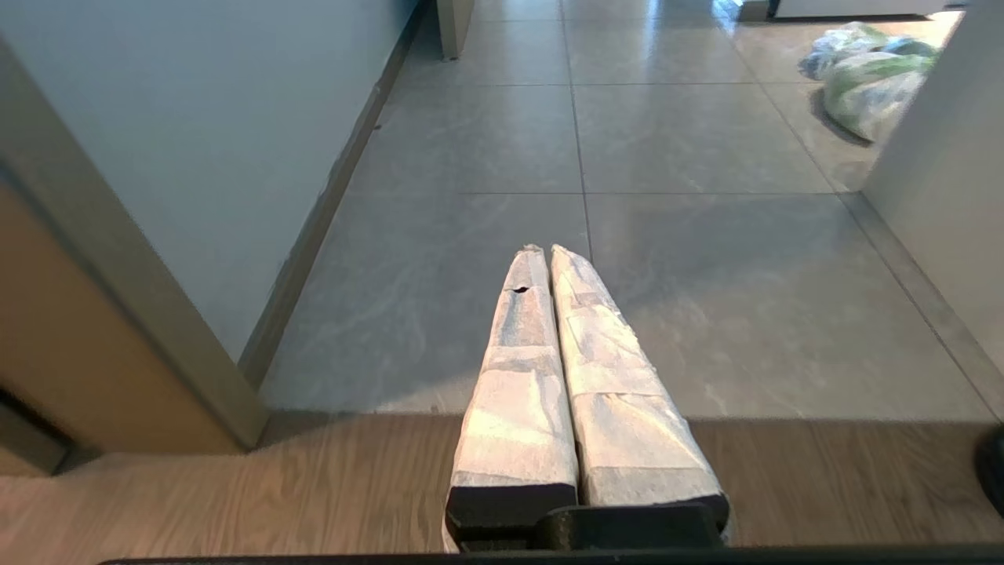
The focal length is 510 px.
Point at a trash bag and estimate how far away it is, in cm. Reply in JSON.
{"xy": [876, 79], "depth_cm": 137.1}
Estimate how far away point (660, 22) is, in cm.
209.0
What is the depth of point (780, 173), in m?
1.301
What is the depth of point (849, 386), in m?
0.857
